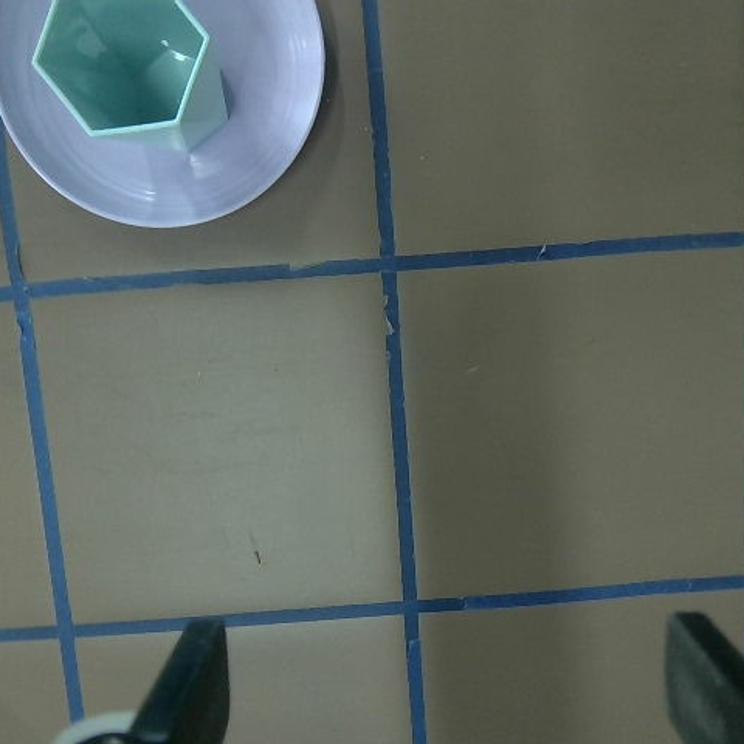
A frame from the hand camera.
How far is the cup from the end of the gripper fingers, in centimetres? No need to be exact. Digits only.
40
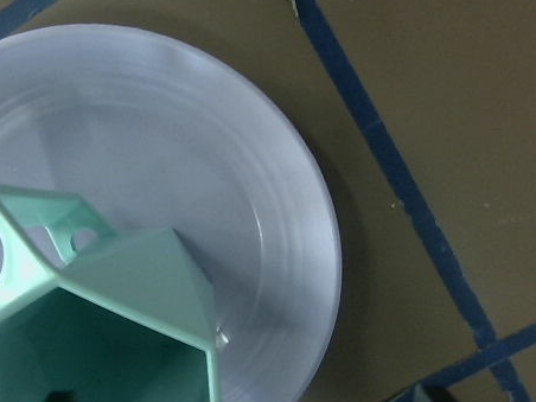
How far is the plate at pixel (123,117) from the end of the gripper fingers, in centimetres? No need to be exact. Digits only.
13
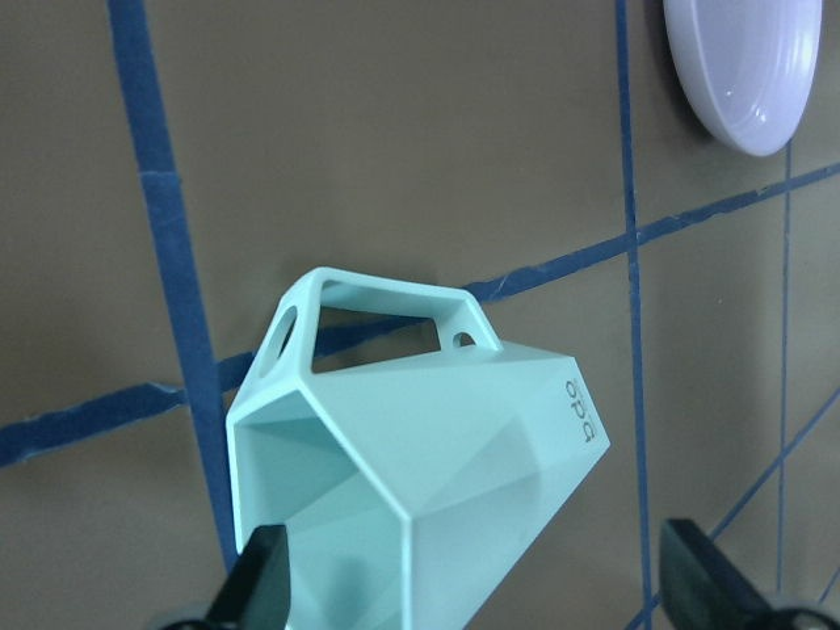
How far is the plate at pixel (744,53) from the end of the gripper fingers, in centimetres? No need to be exact. Digits only.
38
